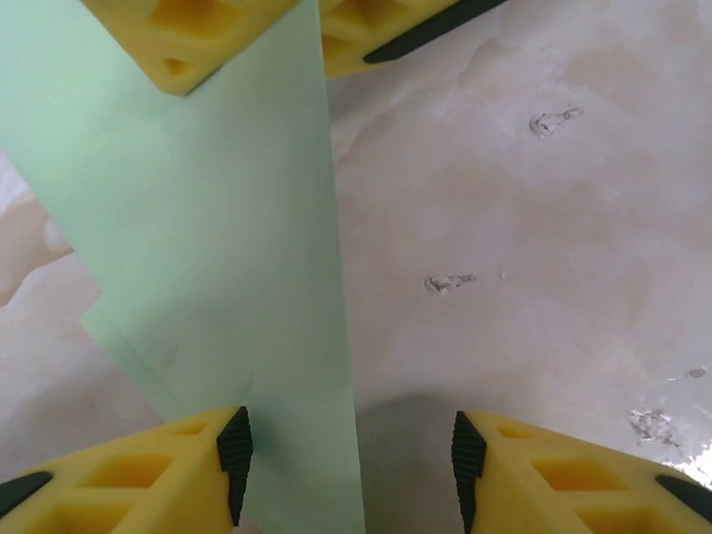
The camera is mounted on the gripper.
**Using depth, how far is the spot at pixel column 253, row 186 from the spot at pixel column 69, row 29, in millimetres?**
92 millimetres

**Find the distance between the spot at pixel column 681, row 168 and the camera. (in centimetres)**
10.9 centimetres

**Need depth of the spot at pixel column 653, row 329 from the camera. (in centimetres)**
10.1 centimetres

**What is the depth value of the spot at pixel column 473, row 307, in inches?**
4.2 inches

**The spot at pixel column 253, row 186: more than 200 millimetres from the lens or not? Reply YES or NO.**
NO

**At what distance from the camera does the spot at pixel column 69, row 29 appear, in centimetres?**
14.5 centimetres

